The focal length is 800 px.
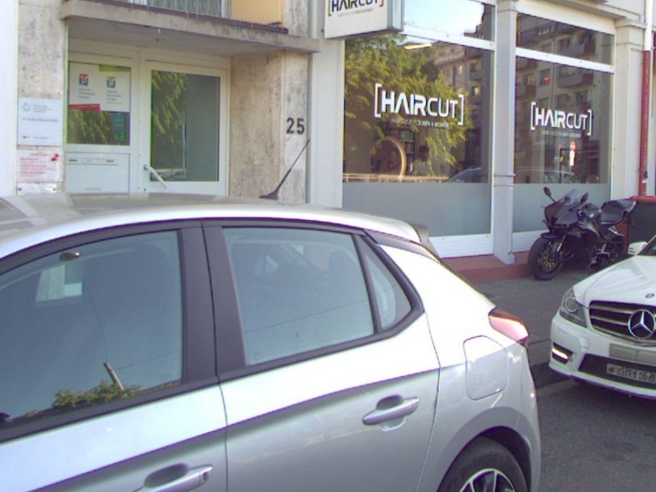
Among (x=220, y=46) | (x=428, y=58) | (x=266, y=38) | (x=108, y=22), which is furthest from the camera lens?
(x=428, y=58)

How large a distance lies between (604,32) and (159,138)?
679 centimetres

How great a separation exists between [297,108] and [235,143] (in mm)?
868

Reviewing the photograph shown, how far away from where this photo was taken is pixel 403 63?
1599 centimetres

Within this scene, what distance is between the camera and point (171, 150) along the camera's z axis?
30.2 ft

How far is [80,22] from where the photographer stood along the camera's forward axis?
6592 mm

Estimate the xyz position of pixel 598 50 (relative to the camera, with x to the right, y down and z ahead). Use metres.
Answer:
(4.02, -2.82, 11.72)

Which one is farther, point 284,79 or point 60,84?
point 284,79

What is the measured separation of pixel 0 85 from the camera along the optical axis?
19.5ft

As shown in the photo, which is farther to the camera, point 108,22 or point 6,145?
point 108,22

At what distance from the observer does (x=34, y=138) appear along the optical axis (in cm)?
608

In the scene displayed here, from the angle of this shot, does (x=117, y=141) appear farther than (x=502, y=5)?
No

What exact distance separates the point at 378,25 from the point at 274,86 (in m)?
1.18

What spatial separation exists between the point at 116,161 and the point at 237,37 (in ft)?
5.28

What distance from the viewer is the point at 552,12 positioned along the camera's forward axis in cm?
1074

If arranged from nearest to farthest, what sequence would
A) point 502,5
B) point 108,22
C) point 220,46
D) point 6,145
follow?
point 6,145 < point 108,22 < point 220,46 < point 502,5

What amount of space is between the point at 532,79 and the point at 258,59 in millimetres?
8580

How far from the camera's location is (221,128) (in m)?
8.11

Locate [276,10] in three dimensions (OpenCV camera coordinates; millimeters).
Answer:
(-509, -2192, 7579)

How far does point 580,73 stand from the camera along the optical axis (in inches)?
562

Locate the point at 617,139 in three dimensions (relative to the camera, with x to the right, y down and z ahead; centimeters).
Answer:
(439, -157, 1207)

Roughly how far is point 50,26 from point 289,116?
2.43 metres

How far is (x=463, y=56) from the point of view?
32.7 ft
